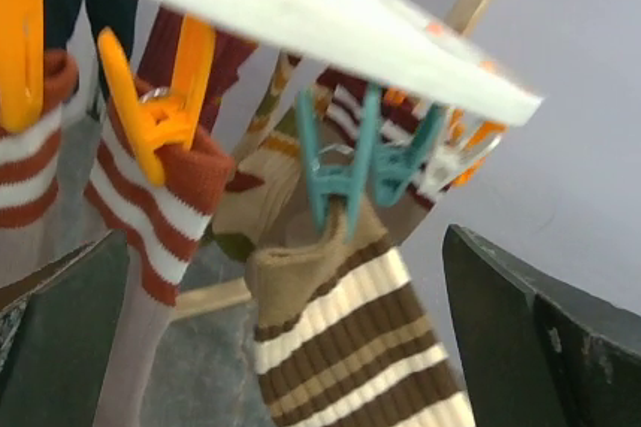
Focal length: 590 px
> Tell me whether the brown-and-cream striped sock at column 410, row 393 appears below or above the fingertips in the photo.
below
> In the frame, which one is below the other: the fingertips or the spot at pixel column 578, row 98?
the fingertips
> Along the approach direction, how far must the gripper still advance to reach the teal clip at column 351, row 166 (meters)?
0.056 m
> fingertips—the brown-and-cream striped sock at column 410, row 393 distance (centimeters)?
11.2 cm
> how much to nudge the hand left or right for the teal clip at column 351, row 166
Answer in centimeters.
right: 2.4 cm
